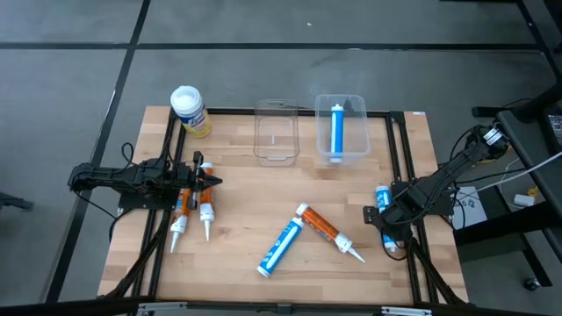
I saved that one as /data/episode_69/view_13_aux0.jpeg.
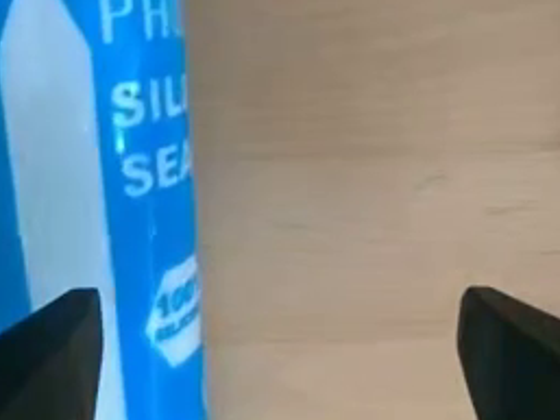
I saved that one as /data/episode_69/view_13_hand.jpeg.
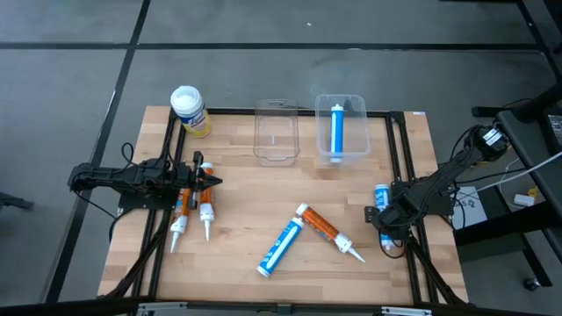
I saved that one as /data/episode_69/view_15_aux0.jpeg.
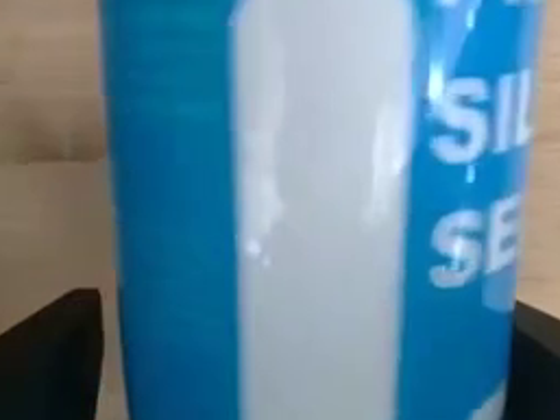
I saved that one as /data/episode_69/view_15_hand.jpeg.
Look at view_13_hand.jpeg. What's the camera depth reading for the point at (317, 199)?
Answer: 15.1 cm.
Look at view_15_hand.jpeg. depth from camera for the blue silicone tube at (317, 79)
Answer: 6.3 cm.
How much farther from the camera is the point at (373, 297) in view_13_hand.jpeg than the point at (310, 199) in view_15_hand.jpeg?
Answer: 9.4 cm.
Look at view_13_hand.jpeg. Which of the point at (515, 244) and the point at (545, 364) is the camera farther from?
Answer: The point at (515, 244).
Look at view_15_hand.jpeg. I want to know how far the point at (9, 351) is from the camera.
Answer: 7.6 cm.
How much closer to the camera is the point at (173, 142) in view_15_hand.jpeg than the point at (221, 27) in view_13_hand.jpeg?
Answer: 7.2 cm.
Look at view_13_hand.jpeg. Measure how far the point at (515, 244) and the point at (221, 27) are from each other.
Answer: 8.0 cm.
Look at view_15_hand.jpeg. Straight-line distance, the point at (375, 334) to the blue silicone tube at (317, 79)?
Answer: 2.6 cm.
